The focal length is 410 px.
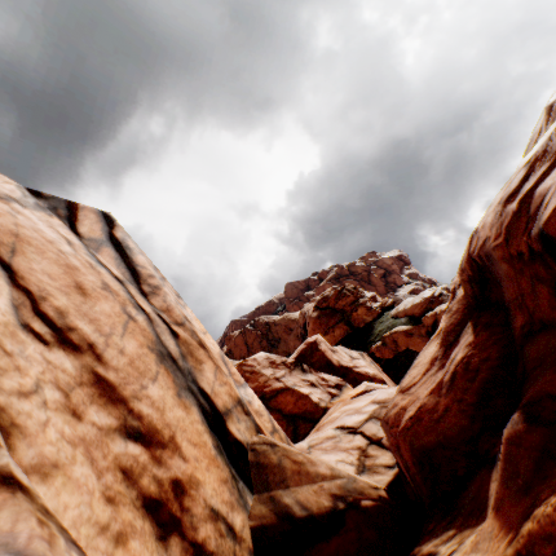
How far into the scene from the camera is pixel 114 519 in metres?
6.08

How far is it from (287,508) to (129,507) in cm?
451

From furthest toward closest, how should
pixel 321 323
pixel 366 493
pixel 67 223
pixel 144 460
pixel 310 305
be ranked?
pixel 310 305 → pixel 321 323 → pixel 67 223 → pixel 366 493 → pixel 144 460

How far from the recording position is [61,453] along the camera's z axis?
5768 mm

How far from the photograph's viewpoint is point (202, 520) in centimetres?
815

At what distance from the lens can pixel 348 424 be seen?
690 inches

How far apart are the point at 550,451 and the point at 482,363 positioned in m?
3.34

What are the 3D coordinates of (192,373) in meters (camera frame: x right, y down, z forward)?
(-2.43, 2.65, 11.23)

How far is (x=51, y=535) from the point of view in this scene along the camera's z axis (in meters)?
3.09

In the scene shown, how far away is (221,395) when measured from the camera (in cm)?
1203

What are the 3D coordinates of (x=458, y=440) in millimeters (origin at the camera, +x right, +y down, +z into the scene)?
(3681, 3401, 9124)

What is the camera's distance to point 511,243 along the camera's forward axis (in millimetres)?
7614

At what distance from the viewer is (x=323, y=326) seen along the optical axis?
6833 centimetres

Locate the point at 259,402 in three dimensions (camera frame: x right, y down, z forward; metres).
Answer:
(-0.74, 4.44, 14.63)

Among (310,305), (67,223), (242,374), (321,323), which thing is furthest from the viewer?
(310,305)

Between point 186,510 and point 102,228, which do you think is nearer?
point 186,510

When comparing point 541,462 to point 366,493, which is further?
point 366,493

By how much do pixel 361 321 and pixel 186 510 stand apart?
58979mm

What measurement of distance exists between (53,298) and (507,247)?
8.61 metres

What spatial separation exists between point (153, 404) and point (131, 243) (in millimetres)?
6118

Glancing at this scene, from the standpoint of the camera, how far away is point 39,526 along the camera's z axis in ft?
9.99

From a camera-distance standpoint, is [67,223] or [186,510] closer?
[186,510]

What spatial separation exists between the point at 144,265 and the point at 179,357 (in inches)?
140
